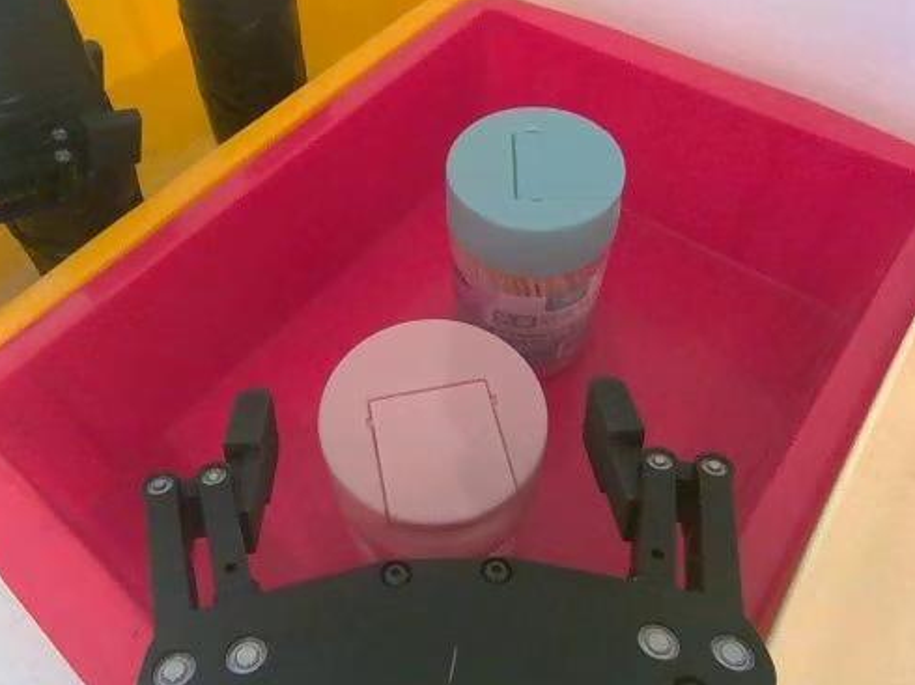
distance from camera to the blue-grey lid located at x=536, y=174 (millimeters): 199
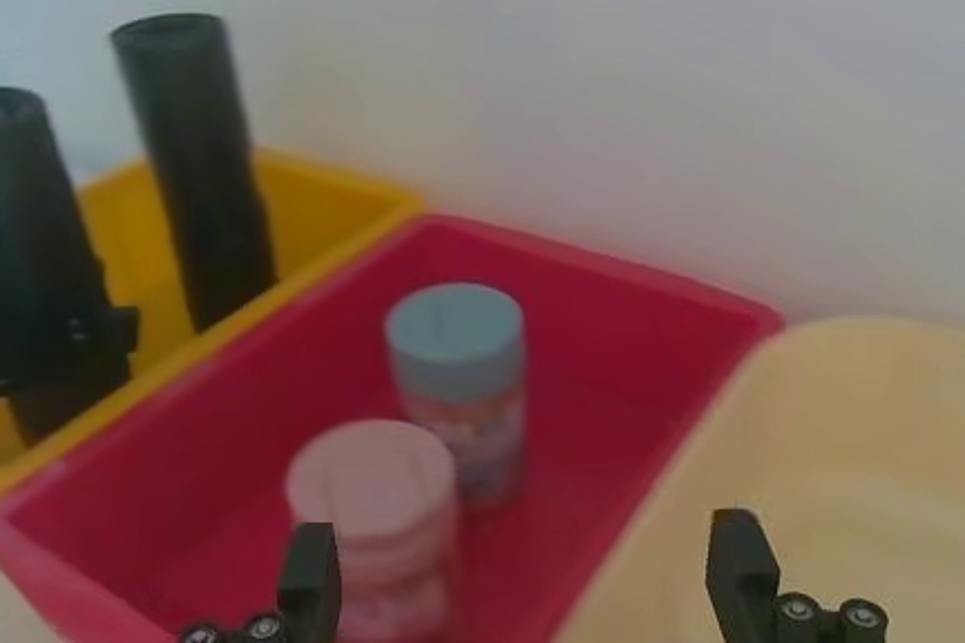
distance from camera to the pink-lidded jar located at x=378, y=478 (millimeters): 257
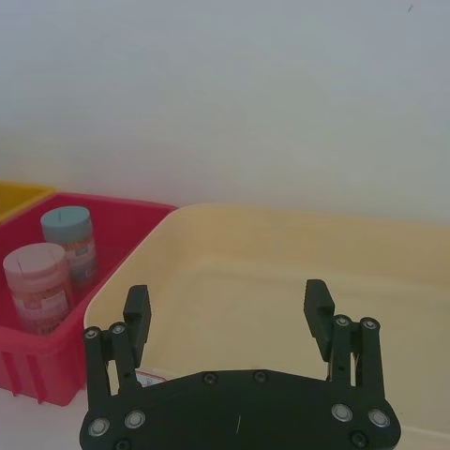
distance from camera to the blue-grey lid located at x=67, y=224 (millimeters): 368
